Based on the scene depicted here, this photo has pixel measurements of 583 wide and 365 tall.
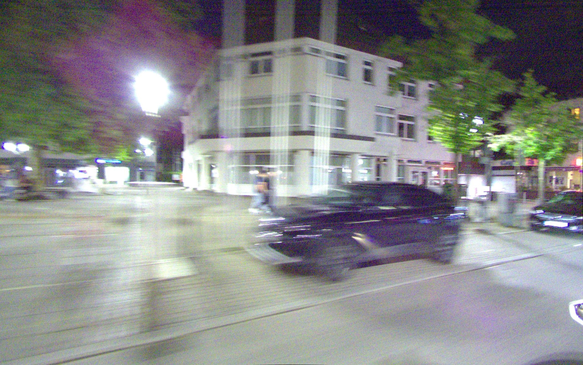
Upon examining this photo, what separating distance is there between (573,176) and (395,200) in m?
40.2

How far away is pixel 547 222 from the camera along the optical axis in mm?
10049

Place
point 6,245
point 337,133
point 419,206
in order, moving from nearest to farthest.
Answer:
point 419,206 → point 6,245 → point 337,133

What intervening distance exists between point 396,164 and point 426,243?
22.9 m

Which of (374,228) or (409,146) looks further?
(409,146)

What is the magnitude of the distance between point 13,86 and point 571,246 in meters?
18.7

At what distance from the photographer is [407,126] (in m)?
29.2

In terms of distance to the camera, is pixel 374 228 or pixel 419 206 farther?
pixel 419 206

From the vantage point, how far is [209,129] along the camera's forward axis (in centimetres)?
2321

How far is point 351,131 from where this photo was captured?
2327cm

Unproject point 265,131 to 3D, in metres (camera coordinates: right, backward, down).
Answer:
(-1.94, -20.68, -3.52)

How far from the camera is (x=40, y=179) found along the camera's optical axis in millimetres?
17638

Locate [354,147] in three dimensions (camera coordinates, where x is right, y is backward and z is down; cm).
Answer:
(460, -2255, -266)

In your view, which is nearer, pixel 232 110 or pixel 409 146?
pixel 232 110

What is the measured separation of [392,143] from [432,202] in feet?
68.0

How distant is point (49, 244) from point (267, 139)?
51.1 ft

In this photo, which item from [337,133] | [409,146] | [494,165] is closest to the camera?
[337,133]

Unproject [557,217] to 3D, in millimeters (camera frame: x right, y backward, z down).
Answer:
(8713, -9859, 1023)

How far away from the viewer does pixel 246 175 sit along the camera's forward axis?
2431 cm

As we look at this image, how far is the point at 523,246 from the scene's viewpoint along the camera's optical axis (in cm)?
753

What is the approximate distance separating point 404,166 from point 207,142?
58.3ft

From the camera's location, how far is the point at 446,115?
9783mm

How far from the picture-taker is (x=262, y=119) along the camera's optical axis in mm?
23067
